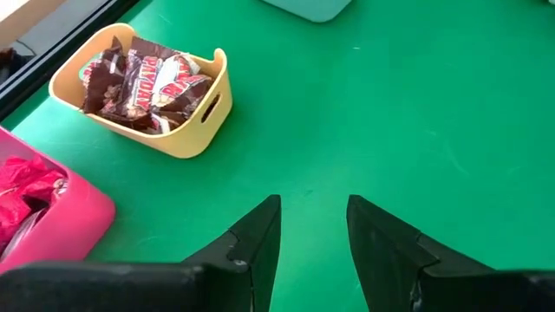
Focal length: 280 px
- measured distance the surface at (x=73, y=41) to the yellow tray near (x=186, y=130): 26.6 cm
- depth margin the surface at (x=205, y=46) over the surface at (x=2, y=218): 12.0 cm
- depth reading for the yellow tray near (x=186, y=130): 22.4 cm
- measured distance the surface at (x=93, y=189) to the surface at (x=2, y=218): 7.4 cm
